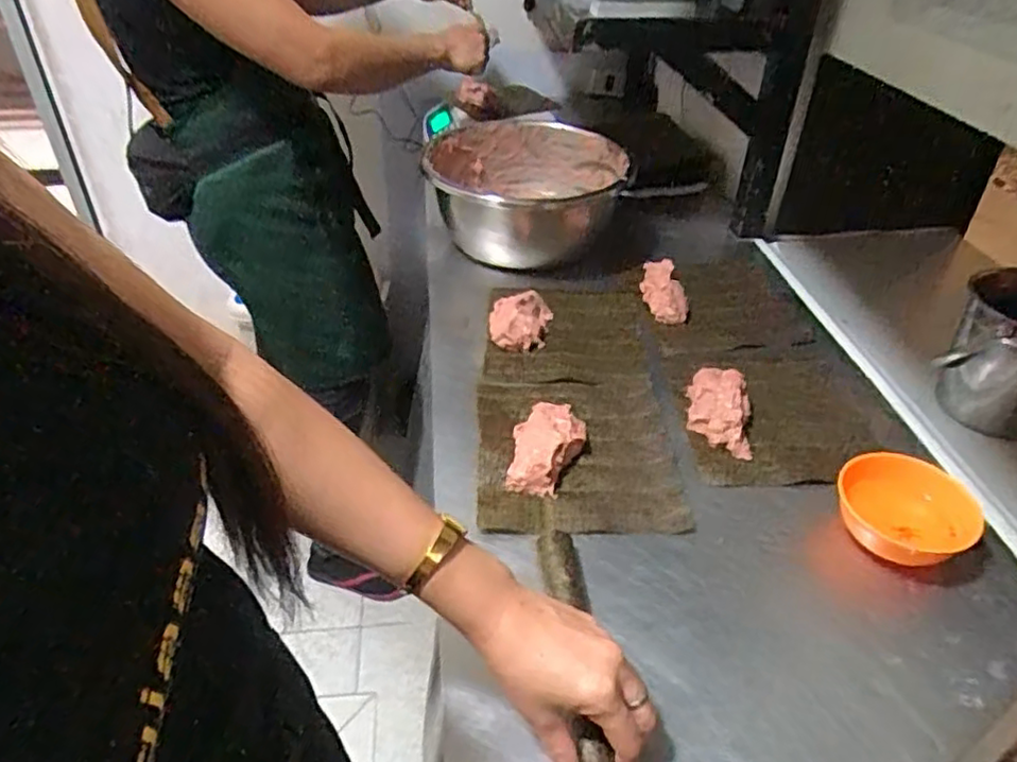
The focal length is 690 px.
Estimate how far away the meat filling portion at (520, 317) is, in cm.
83.5
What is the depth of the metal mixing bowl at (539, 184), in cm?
100.3
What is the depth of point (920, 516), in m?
0.550
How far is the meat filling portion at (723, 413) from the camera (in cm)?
71.0
